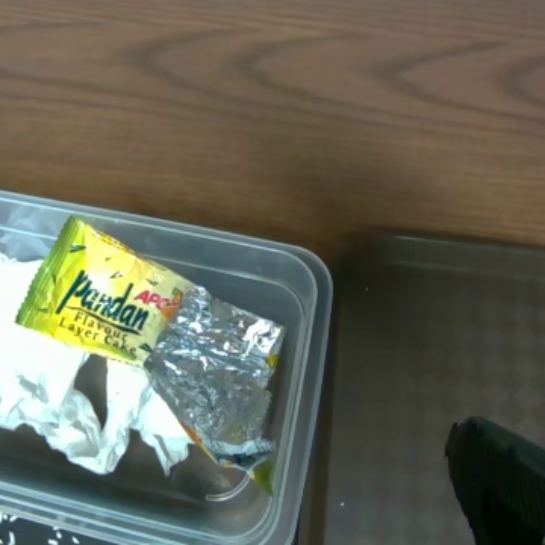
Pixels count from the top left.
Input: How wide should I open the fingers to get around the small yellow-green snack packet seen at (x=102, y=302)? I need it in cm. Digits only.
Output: 6.4
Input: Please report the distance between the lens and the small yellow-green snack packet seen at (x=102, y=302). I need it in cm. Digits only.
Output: 24.1
